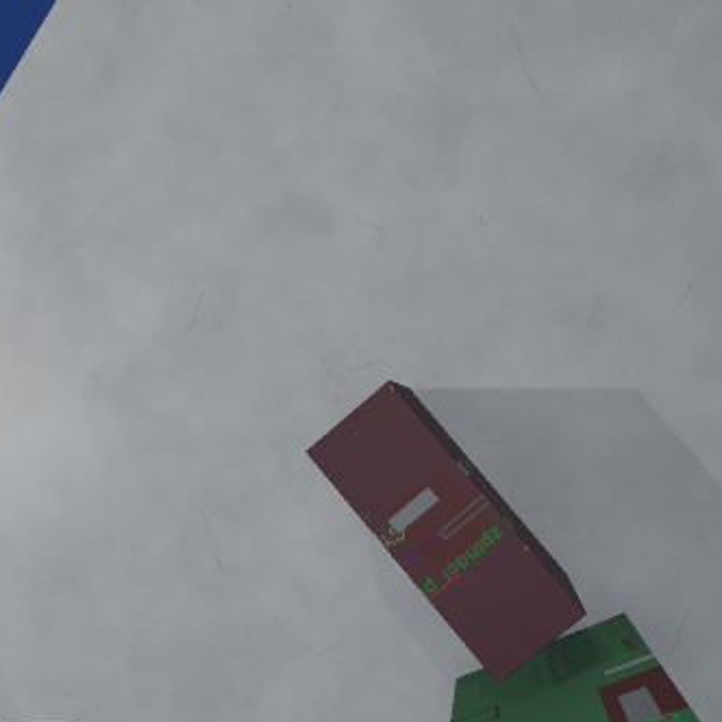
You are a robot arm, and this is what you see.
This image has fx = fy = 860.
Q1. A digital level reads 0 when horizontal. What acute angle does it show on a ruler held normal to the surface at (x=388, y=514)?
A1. 90°

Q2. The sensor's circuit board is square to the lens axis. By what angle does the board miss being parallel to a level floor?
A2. 10°

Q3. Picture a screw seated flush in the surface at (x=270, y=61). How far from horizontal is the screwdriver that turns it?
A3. 90°

